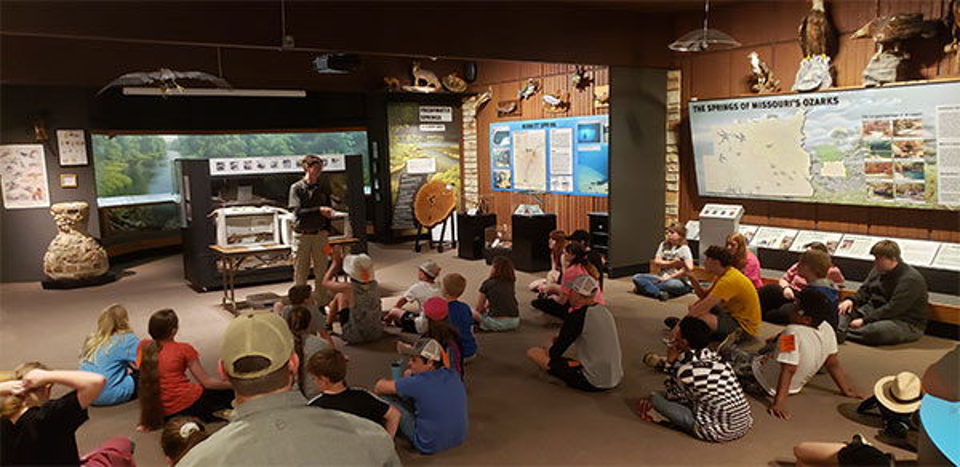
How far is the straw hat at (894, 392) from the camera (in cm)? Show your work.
Endpoints: (872, 393), (921, 393)
Actual size ~ 29.9 cm
Size in the image = 921 - 872 = 49 px
Focal length ~ 640 px
Distance from the camera = focal length * actual size / size in the image = 640 * 29.9 / 49 = 390.5 cm
